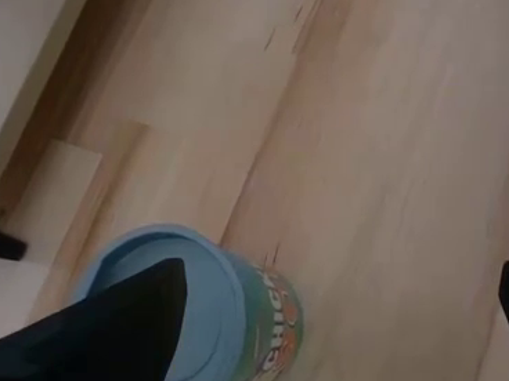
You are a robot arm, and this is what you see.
How far from the tips of my gripper is the teal tuna can at column 242, row 323?
Answer: ~4.5 centimetres.
